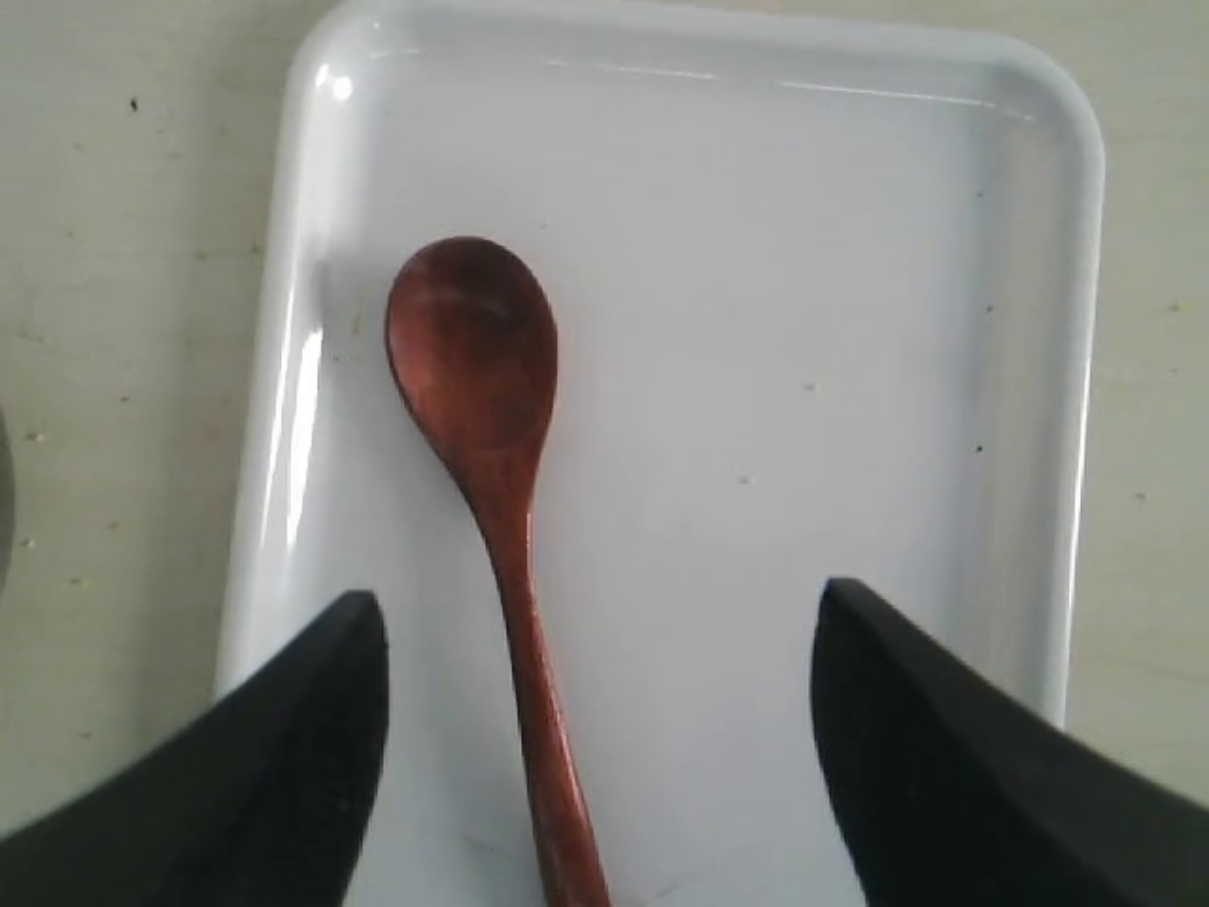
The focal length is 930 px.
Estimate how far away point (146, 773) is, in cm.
7.5
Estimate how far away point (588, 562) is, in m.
0.24
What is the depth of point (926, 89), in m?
0.25
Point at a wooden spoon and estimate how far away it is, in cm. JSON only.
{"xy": [473, 339], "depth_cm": 22.8}
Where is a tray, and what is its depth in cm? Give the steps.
Pixel: (807, 237)
Edge pixels: (248, 436), (1077, 499)
Apparent size = sqrt((1077 - 248)**2 + (499 - 436)**2) = 831 px
Real size ~ 21.0 cm
Depth = focal length * real size / apparent size = 930 * 21.0 / 831 = 23.5 cm
